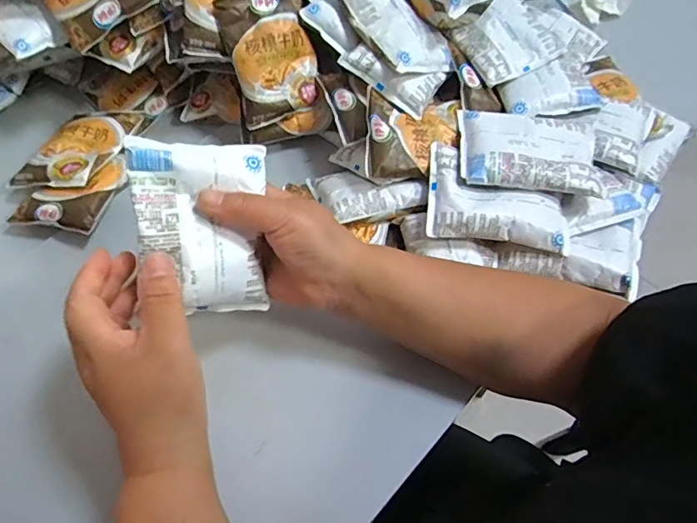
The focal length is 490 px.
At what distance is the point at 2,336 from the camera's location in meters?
0.431

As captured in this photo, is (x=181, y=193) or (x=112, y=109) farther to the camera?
(x=112, y=109)

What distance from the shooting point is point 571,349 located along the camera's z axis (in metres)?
0.357

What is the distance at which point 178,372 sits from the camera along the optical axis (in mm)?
294

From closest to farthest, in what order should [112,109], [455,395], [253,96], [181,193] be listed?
[181,193] < [455,395] < [253,96] < [112,109]

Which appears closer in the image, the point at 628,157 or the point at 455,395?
the point at 455,395

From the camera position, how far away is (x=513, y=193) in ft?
1.447

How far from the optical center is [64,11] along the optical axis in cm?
49.1

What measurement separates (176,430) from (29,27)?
458 millimetres

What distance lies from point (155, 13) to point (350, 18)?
20.0 cm

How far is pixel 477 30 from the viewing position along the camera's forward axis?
1.705ft

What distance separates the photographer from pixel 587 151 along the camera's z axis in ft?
1.512

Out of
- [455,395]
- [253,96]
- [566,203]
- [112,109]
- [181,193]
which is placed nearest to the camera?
[181,193]

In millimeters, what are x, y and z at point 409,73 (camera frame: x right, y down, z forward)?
(59, -183, 482)

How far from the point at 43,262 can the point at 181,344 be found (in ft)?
0.886

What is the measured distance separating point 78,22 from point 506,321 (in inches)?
19.28

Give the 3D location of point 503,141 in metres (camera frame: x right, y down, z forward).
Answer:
(0.142, -0.110, 0.452)

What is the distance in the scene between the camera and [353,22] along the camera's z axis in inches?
19.66

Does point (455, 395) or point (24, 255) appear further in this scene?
point (24, 255)

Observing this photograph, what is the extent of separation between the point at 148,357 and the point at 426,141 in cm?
30.9

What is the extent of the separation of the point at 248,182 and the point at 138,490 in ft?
0.695

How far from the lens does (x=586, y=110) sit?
49.7 centimetres

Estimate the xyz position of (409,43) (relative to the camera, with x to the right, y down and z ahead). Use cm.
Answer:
(5.9, -21.2, 48.1)
